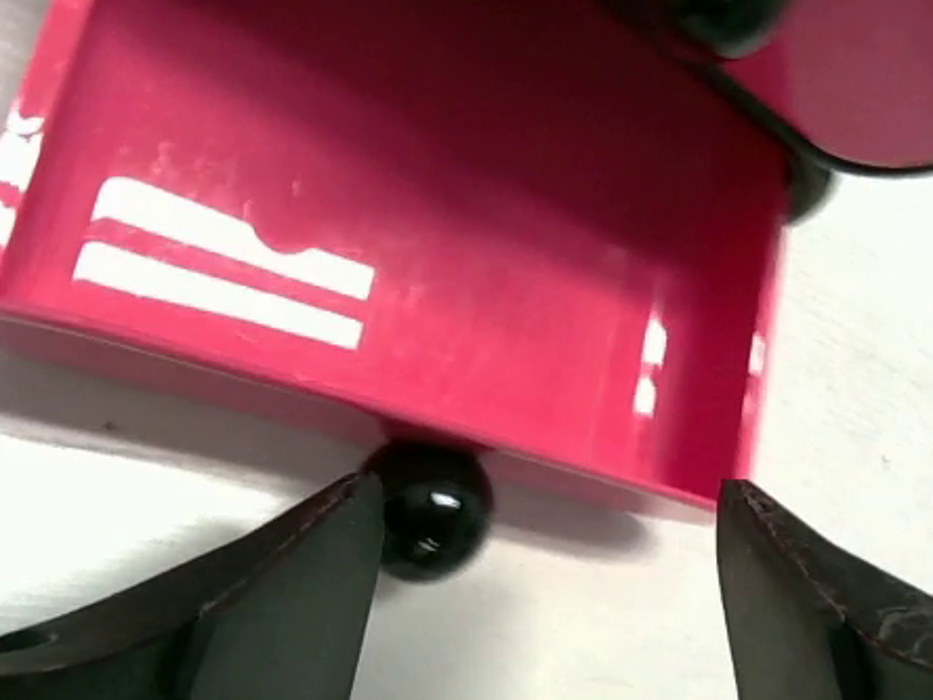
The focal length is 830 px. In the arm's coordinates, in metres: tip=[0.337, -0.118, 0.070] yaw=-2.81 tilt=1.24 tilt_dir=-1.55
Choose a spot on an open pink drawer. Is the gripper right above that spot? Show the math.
Open pink drawer: pixel (402, 207)
Where the gripper would land: (473, 506)
Error right in the picture ≈ -0.005 m
Error up in the picture ≈ 0.074 m
Picture right, in the arm's axes = (cos(yaw), sin(yaw)) = (cos(-2.81), sin(-2.81)) = (-0.946, -0.326)
Picture up, in the arm's axes = (-sin(yaw), cos(yaw)) = (0.326, -0.946)
Move = error right · picture right + error up · picture up = -0.005 · (-0.946, -0.326) + 0.074 · (0.326, -0.946) = (0.029, -0.068) m
Target = tip + move = (0.337, -0.118) + (0.029, -0.068) = (0.366, -0.186) m
Length of the move = √(0.029² + (-0.068)²) = 0.074 m
Lined up (within 0.02 m)? 0.074 ≥ 0.02, so no
